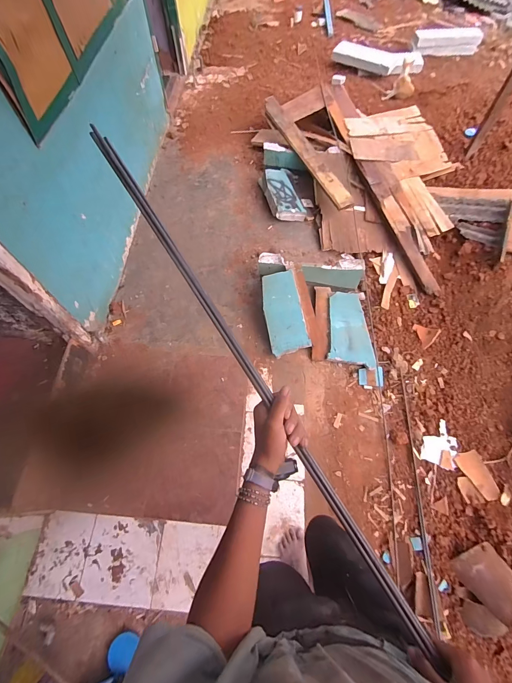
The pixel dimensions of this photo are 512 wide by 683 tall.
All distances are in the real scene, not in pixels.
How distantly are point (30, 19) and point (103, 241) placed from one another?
0.85 m

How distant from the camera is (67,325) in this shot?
1.41 meters

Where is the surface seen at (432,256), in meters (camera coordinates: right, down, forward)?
(1.142, -0.551, 2.046)

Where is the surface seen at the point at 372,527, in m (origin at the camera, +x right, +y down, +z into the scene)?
(0.502, 0.811, 1.364)

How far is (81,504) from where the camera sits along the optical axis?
1.30 m

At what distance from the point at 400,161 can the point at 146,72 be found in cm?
190.2

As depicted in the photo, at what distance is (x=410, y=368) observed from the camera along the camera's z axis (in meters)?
1.75

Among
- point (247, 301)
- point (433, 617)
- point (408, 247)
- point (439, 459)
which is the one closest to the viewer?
point (433, 617)

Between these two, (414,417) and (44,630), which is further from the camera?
(414,417)

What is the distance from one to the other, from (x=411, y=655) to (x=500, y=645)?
48.86 inches

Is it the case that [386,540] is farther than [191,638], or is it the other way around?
[386,540]

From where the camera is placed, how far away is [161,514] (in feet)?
4.24

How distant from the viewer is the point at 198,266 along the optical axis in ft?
6.54

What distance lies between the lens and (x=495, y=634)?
1.22 meters

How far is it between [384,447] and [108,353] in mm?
1498

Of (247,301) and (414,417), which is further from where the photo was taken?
(247,301)

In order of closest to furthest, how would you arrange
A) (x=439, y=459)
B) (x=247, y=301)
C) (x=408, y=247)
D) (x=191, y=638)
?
(x=191, y=638), (x=439, y=459), (x=247, y=301), (x=408, y=247)

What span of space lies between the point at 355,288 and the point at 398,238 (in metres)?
0.47

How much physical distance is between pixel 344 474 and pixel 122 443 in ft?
3.47

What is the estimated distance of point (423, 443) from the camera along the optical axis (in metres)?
1.53

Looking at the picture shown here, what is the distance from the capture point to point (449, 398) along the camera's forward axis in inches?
64.64

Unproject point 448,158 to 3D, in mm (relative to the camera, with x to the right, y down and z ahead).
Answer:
(1392, -1336, 2294)

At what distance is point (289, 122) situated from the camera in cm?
235.4
